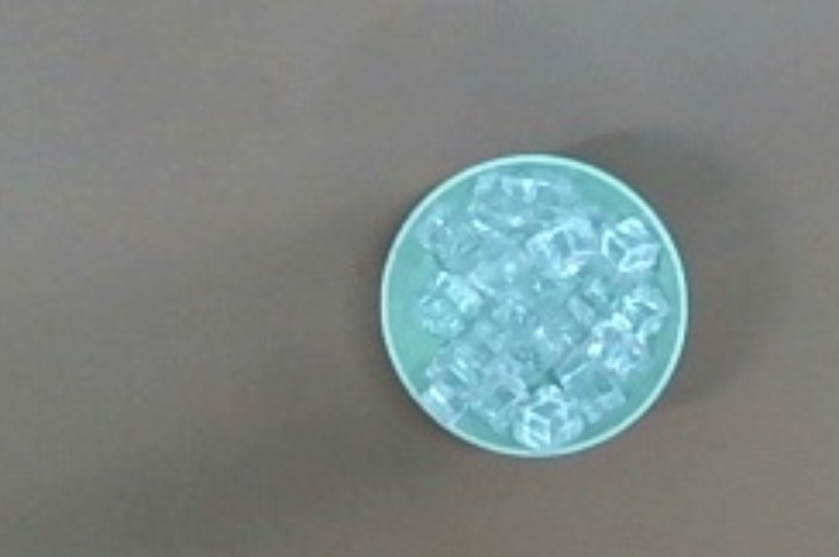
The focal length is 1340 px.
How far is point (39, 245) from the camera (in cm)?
63.8
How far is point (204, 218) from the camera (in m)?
0.63
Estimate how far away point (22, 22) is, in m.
0.63
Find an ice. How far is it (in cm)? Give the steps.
Pixel: (531, 314)
Edges: (545, 173), (545, 448)
Span in pixels = 448 − 173 = 275 px
Actual span ≈ 12.3 cm
Depth = focal length × actual span ÷ span in pixels = 1340 × 12.3 ÷ 275 = 59.9 cm
